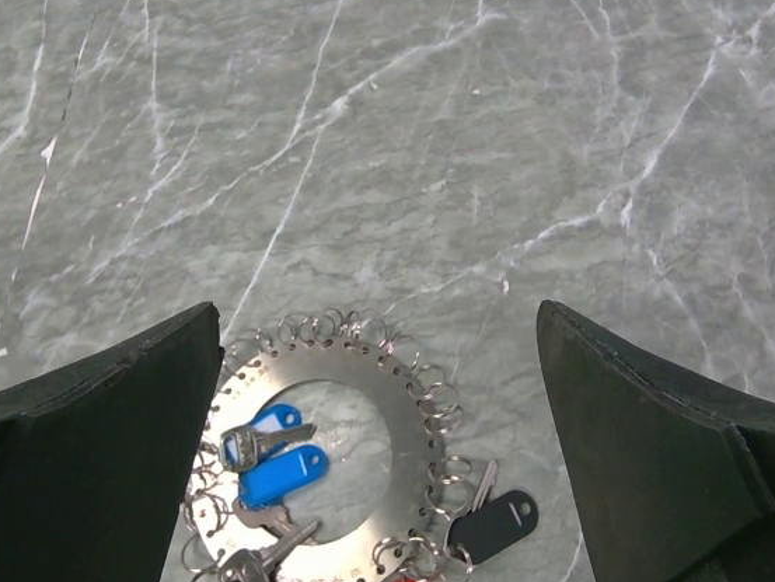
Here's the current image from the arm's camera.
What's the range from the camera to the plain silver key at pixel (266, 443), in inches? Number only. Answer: 12.2
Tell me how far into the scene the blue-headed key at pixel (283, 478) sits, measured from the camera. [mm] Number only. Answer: 295
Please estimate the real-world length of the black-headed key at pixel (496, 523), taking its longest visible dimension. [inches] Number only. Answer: 1.9
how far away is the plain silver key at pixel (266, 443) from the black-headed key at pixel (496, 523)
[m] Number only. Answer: 0.131
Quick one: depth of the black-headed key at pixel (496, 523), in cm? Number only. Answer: 27.5
